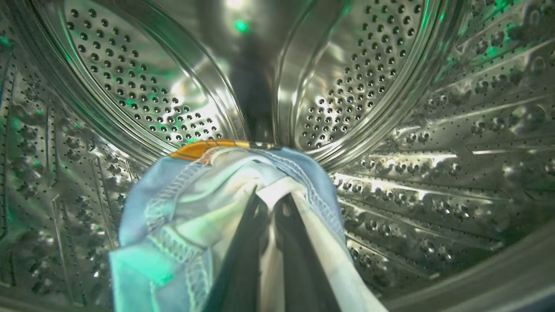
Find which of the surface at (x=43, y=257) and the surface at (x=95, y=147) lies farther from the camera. The surface at (x=95, y=147)
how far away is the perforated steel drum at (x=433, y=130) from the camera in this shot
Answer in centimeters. 27.5 centimetres
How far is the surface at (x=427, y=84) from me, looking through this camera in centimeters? 28.6 centimetres
